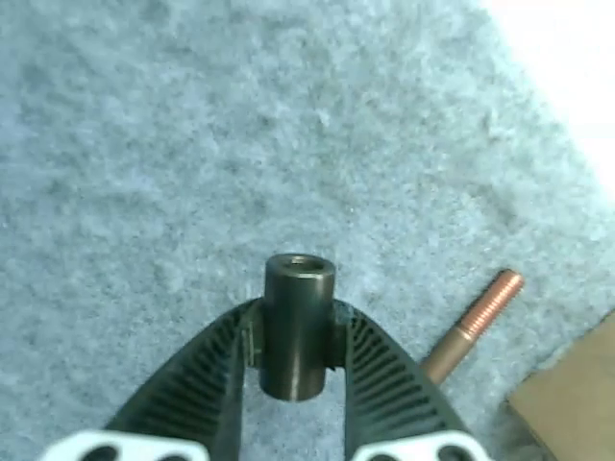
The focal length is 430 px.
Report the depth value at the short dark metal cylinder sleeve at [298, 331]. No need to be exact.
11 cm

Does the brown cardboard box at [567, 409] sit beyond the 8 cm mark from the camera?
Yes

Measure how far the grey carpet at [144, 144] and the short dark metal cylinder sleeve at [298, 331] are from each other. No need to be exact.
8 cm

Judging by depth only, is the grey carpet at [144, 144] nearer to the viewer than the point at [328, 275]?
No

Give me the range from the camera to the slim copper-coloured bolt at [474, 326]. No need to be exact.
16 cm

